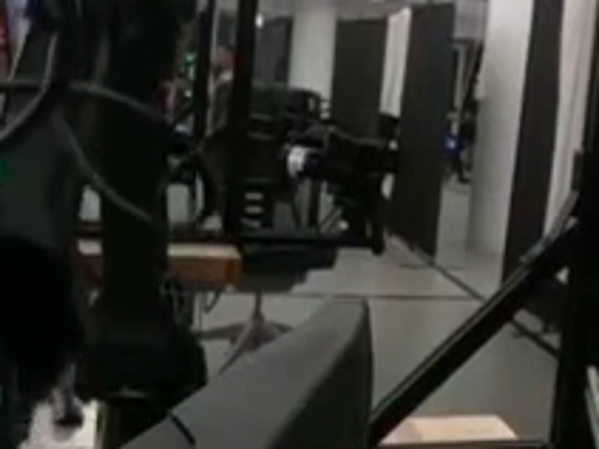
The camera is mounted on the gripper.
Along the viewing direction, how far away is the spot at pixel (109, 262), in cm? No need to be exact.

69 centimeters

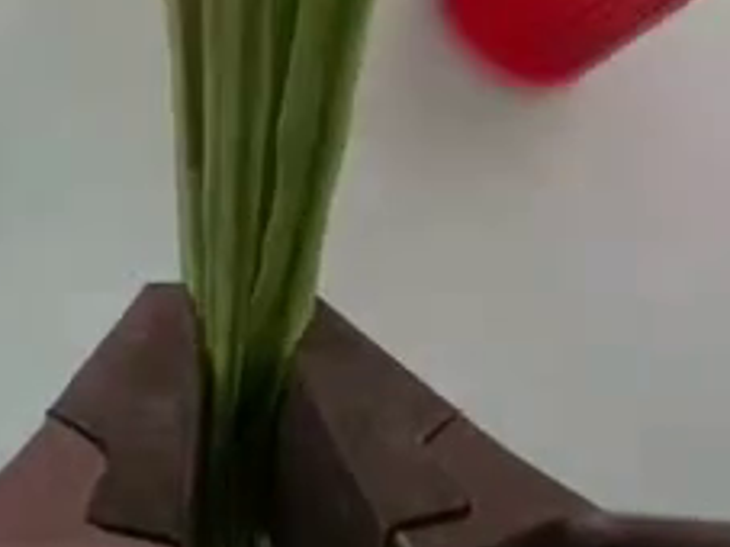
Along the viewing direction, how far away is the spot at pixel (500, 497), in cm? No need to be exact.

7 centimeters

